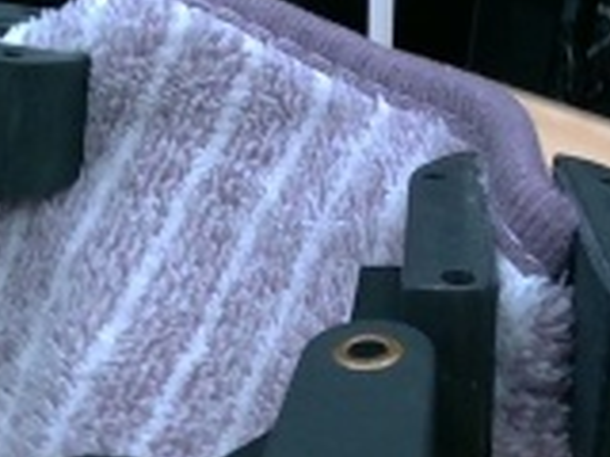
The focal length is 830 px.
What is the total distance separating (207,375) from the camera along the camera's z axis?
5.03 inches

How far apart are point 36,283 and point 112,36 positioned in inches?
1.60

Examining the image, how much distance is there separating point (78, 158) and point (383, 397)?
0.08 meters

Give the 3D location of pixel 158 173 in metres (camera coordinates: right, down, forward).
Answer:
(-0.022, -0.009, 0.132)

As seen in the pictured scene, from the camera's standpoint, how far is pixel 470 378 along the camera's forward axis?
0.253 feet

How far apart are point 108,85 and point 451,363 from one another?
0.08m

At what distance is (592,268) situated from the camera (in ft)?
0.26

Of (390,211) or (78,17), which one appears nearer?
(390,211)

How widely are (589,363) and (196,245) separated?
0.07 m

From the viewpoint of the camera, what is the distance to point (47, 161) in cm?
12.8

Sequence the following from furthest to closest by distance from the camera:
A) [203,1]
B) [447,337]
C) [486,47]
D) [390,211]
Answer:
[486,47] → [203,1] → [390,211] → [447,337]

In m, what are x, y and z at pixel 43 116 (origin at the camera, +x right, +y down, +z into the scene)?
(-0.039, -0.017, 0.134)

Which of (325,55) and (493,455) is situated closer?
(493,455)

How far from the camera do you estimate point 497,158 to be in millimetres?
99

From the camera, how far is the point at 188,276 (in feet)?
0.43

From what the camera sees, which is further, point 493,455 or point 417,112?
point 417,112

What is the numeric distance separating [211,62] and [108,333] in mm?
46

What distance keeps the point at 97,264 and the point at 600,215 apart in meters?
0.08

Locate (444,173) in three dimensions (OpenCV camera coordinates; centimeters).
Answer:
(1.7, -0.7, 9.8)

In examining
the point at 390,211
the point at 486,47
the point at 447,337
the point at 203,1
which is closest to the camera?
the point at 447,337

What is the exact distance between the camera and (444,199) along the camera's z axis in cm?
9.3

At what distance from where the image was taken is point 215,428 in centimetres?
12.5

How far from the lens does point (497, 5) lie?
1.56 metres
